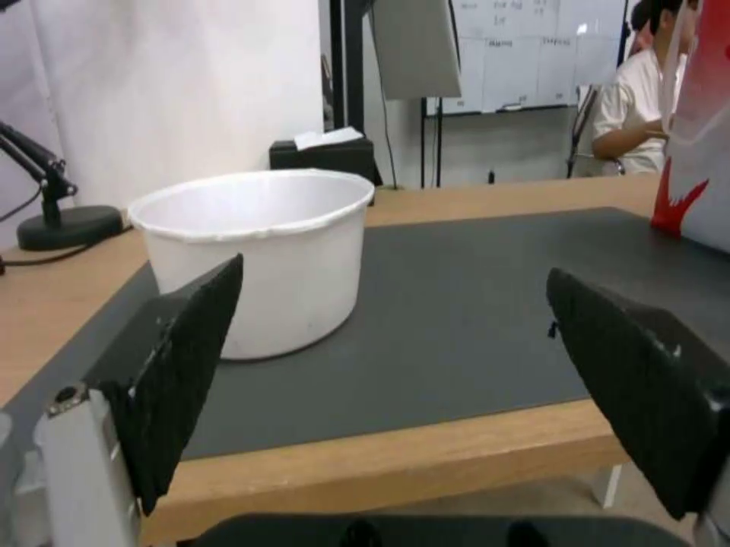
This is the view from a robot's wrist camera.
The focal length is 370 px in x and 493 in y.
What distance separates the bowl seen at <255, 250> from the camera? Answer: 27.6 centimeters, roughly.
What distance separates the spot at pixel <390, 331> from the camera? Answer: 34.9 centimeters, roughly.
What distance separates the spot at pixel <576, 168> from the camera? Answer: 216.6 centimeters, roughly.
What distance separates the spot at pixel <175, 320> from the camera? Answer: 8.7 centimeters, roughly.
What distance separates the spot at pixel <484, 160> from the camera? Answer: 312.5 centimeters, roughly.
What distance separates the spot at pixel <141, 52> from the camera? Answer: 72.4 centimeters, roughly.
